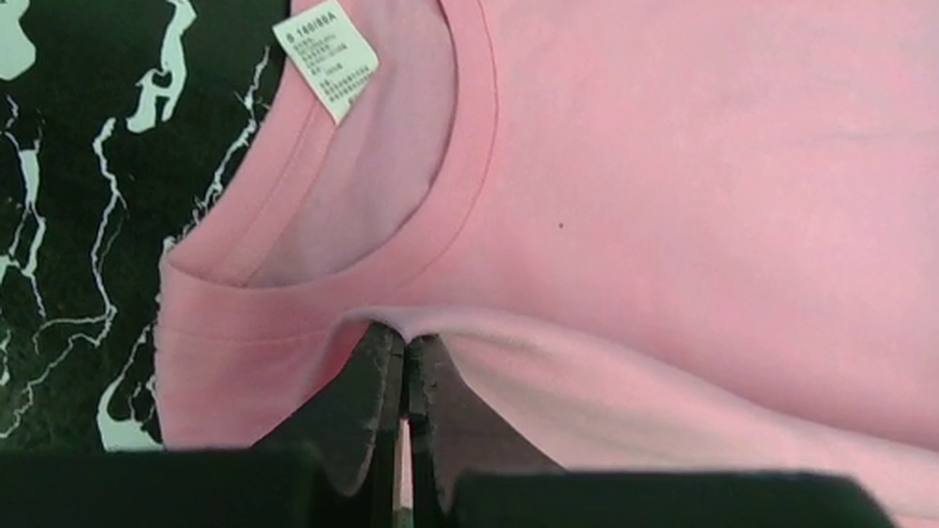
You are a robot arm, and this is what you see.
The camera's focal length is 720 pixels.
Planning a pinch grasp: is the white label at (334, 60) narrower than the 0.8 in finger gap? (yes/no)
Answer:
No
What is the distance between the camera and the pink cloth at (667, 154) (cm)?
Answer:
33 cm
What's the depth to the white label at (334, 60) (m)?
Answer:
0.27 m
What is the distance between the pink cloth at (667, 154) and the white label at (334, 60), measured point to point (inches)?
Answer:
6 in
